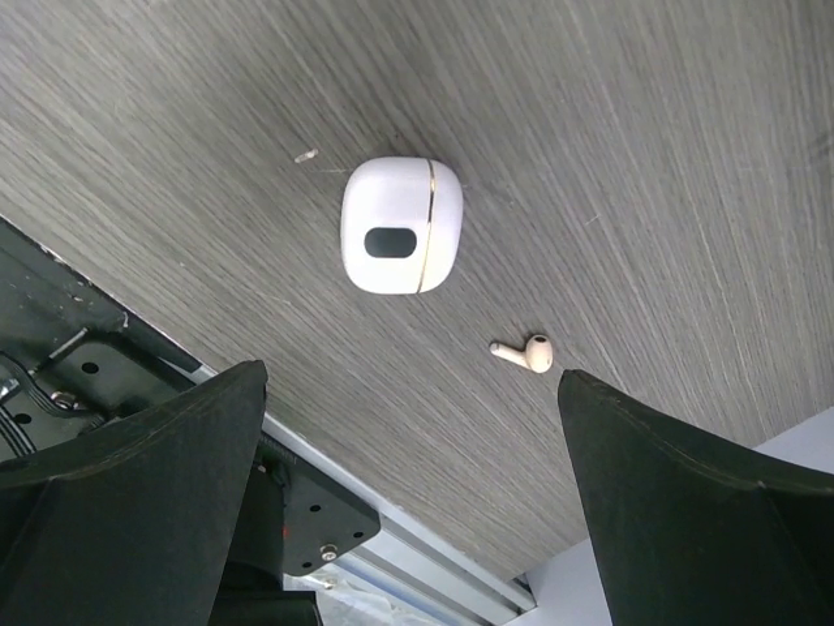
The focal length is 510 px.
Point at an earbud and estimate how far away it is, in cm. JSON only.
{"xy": [537, 357], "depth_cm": 25.0}
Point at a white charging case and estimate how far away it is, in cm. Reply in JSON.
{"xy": [404, 201], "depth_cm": 17.7}
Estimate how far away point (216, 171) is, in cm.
18.0
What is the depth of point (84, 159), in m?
0.17
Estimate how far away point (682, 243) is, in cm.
24.2
